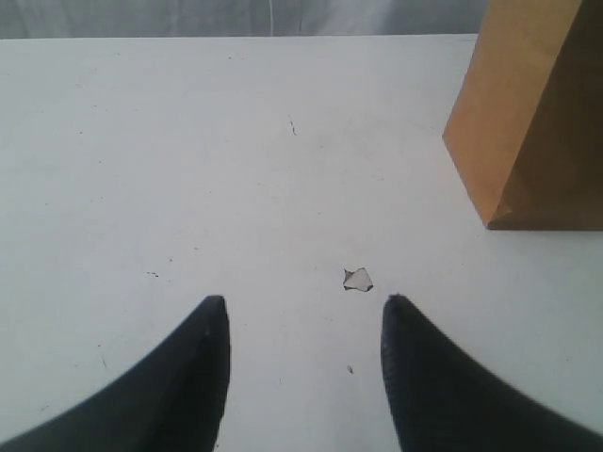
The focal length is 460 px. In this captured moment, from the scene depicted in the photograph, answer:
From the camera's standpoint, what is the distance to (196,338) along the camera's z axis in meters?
0.09

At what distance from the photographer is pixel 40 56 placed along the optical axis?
2.055ft

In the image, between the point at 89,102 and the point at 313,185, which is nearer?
the point at 313,185

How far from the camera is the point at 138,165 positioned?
17.59 inches

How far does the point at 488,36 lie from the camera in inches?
16.78

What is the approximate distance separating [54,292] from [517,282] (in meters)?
0.33

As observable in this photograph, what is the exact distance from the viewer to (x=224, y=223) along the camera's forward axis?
0.39m

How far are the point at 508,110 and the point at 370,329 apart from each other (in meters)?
0.21

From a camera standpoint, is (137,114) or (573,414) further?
(137,114)

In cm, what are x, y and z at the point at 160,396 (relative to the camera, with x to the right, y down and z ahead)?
(-2.2, 3.0, 7.4)

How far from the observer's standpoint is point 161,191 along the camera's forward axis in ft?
1.36

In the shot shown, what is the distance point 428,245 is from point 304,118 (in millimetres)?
228

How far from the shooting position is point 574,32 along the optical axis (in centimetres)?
31.3

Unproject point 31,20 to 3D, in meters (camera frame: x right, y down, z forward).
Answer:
(-0.407, -0.281, 0.710)

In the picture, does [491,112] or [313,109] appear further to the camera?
[313,109]

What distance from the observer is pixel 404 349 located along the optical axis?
0.332ft

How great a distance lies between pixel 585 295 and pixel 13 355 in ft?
1.26

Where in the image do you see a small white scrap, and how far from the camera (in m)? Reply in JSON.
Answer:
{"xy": [357, 279], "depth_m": 0.342}
